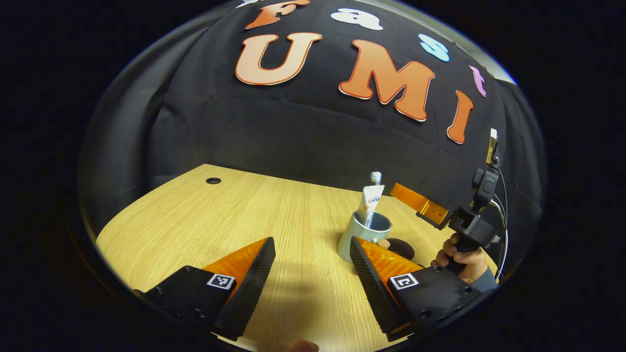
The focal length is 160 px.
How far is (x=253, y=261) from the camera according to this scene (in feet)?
0.314

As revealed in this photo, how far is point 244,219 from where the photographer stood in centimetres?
36.0

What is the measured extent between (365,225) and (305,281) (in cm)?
16.2

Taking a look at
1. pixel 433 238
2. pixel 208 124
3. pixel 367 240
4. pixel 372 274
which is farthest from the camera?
pixel 208 124

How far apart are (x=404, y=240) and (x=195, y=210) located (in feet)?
1.954

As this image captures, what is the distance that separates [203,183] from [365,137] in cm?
63.5

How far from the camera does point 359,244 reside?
4.96 inches

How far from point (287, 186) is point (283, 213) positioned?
0.625 ft

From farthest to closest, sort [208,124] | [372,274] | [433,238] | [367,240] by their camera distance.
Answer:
[208,124] → [433,238] → [367,240] → [372,274]

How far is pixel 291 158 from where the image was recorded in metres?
0.604

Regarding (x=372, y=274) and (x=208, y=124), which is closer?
(x=372, y=274)

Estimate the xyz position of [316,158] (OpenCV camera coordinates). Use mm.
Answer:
(16, -94, 604)

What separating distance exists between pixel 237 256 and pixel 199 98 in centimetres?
72.6

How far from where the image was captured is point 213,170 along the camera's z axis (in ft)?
1.886

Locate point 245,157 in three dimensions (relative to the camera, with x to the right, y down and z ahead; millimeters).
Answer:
(-278, -102, 600)

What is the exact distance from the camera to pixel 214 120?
51.2cm

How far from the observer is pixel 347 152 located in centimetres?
59.1

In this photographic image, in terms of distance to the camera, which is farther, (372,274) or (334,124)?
(334,124)

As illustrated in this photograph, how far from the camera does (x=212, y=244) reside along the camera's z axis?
0.811ft

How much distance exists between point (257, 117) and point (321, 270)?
0.582m

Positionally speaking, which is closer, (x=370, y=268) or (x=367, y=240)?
(x=370, y=268)

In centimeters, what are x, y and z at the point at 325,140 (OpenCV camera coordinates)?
(4.9, -16.6, 56.9)

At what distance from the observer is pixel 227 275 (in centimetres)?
7.3
